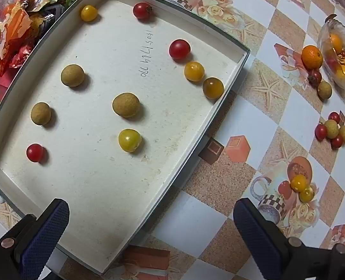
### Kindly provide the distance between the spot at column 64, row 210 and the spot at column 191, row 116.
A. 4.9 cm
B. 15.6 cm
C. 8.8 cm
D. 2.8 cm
B

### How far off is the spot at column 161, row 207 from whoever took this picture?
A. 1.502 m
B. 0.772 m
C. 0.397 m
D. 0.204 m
D

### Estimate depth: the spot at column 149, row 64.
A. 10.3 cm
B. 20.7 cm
B

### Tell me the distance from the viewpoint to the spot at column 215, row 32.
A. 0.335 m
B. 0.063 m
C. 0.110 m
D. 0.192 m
D

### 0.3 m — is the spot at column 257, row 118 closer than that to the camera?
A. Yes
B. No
A

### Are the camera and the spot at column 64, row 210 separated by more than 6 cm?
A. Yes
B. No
A

